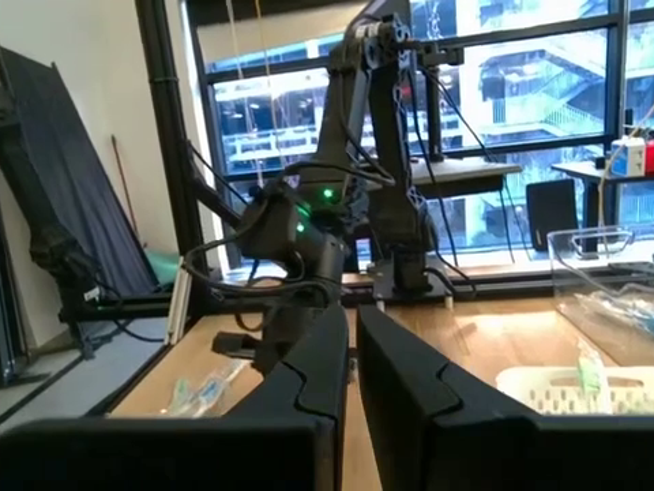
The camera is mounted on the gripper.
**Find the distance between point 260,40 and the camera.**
From the viewpoint of this photo, point 260,40 is 346.1 cm away.

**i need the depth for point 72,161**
Along the camera's viewing axis, point 72,161 is 279.9 cm out.

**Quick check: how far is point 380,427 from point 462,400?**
Taking depth into account, point 380,427 and point 462,400 are 2.6 cm apart.

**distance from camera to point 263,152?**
Point 263,152 is at a depth of 365.9 cm.

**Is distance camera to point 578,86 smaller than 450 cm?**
yes

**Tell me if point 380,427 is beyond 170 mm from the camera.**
no

